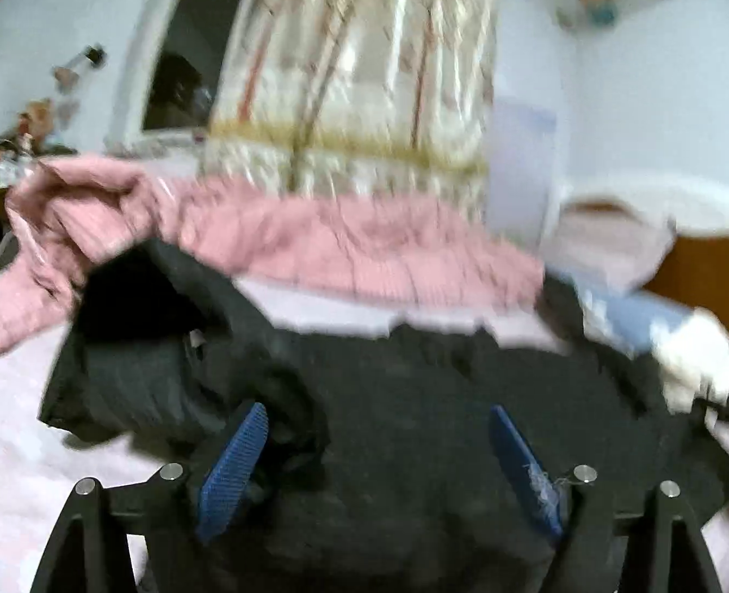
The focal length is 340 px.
nearer item, pixel column 254, row 385 vs pixel column 486, row 514 ... pixel column 254, row 385
pixel column 310, row 295 depth value (cm) ... 63.1
deeper object, pixel column 314, row 335 vs pixel column 423, row 164 ... pixel column 423, row 164
distance camera to pixel column 412, row 90 (cm) ... 116.4
pixel column 524, row 363 observed depth (cm) ... 42.9
point-to-point distance pixel column 486, row 514–pixel column 310, row 295 (cm) ... 51.0
